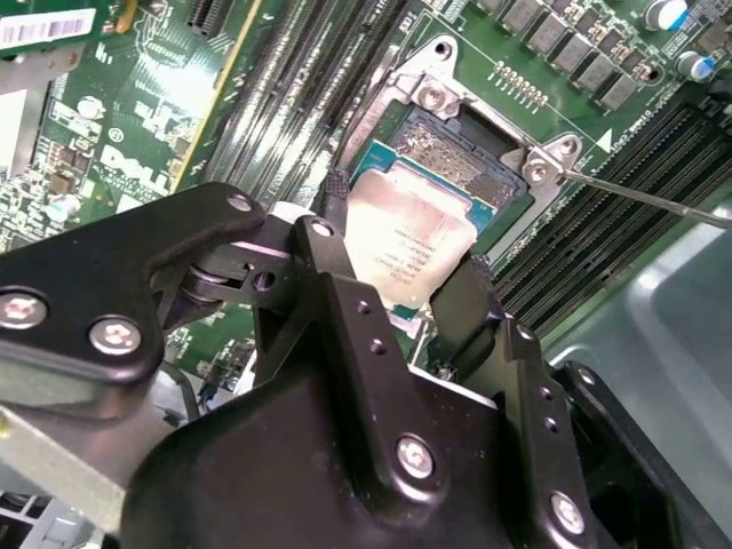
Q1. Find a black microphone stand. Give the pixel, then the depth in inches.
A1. Not in frame.

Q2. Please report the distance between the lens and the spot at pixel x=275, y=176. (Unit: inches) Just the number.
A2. 6.6

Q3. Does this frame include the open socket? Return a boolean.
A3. True

